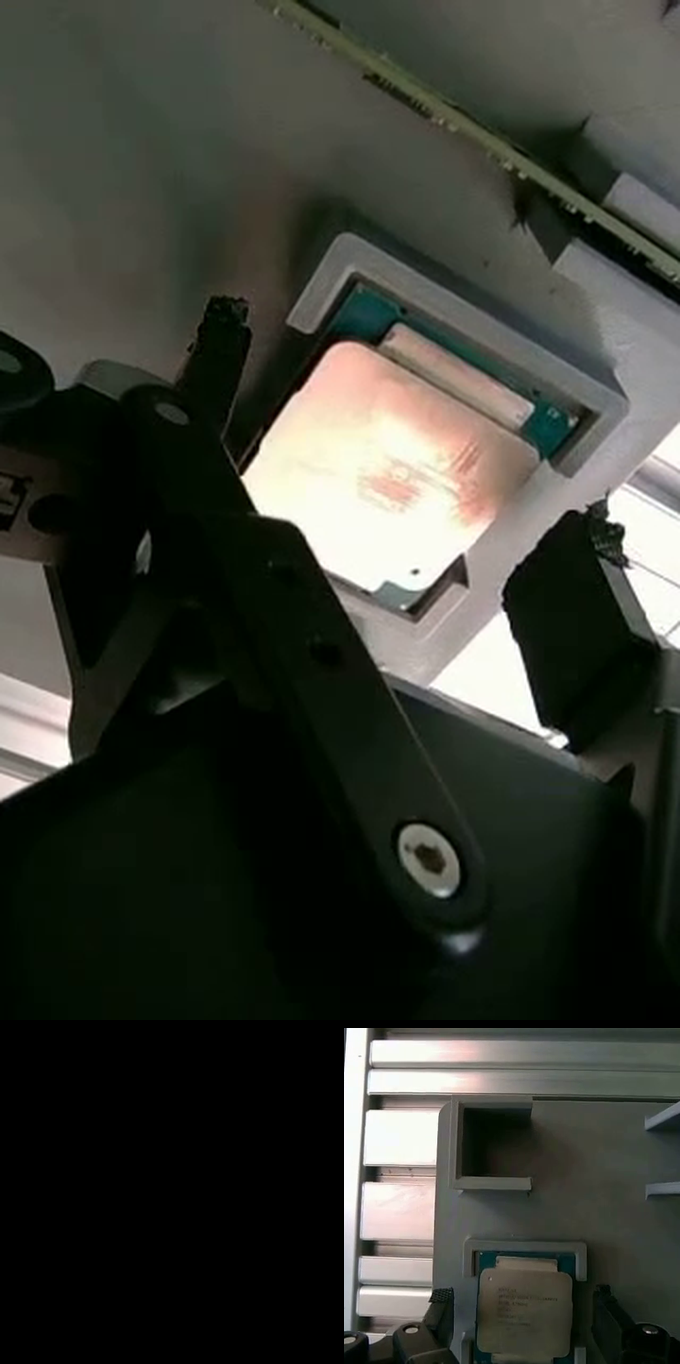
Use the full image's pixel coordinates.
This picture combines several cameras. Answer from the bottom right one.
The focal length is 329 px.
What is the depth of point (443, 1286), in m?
0.164
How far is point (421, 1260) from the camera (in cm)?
17.4
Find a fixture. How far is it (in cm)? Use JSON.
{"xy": [612, 1215], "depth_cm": 16.6}
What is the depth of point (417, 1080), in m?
0.182
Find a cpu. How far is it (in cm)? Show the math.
Position in the image: (525, 1318)
Opposite edges: (477, 1306), (572, 1308)
Size in the image = sqrt((572 - 477)^2 + (1308 - 1306)^2) = 95 px
Physical size ≈ 4.4 cm
Depth = focal length * physical size / size in the image = 329 * 4.4 / 95 = 15.2 cm
